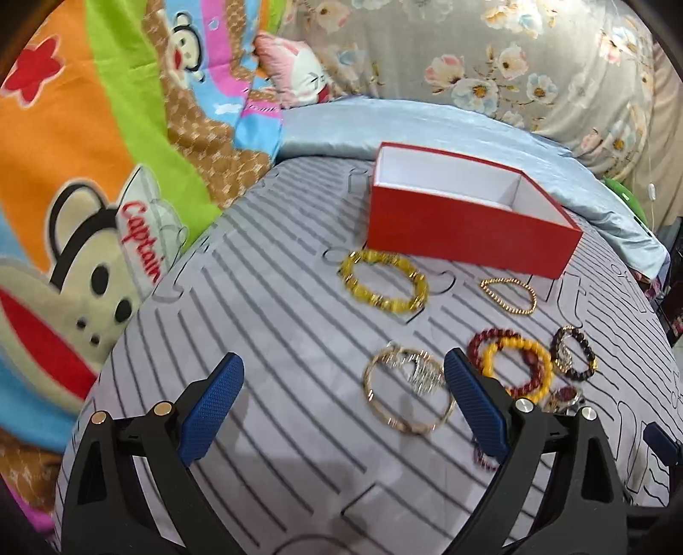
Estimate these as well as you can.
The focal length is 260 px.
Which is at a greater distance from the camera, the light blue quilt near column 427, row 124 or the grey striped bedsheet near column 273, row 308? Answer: Of the light blue quilt near column 427, row 124 and the grey striped bedsheet near column 273, row 308, the camera is farther from the light blue quilt.
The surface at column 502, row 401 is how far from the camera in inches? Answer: The distance from the camera to the surface at column 502, row 401 is 2.7 in.
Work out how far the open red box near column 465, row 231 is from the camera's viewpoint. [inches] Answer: The camera sees the open red box near column 465, row 231 at a depth of 8.4 in.
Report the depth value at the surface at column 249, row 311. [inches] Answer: The estimated depth of the surface at column 249, row 311 from the camera is 7.5 in.
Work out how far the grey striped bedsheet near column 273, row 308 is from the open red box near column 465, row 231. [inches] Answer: Going straight from the grey striped bedsheet near column 273, row 308 to the open red box near column 465, row 231 covers 6.9 in.
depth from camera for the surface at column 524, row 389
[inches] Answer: From the viewpoint of this photo, the surface at column 524, row 389 is 5.4 in away.
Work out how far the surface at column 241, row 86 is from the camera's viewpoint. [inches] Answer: From where the picture was taken, the surface at column 241, row 86 is about 19.3 in away.
